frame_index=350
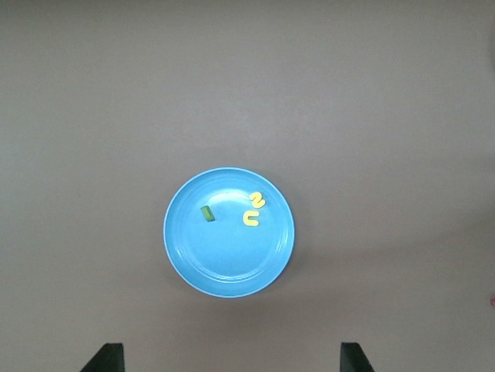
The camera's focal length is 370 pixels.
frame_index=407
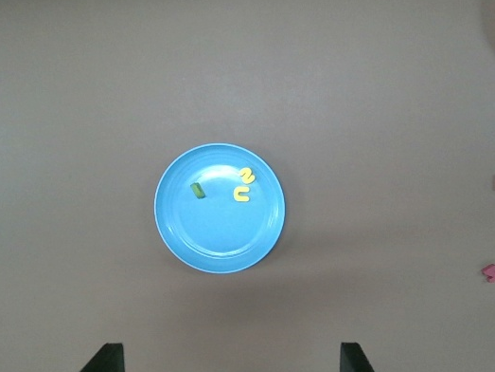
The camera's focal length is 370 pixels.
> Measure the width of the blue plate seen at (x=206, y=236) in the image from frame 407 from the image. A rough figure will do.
about 8 inches
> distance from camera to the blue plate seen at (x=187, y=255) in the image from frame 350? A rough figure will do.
about 22 inches
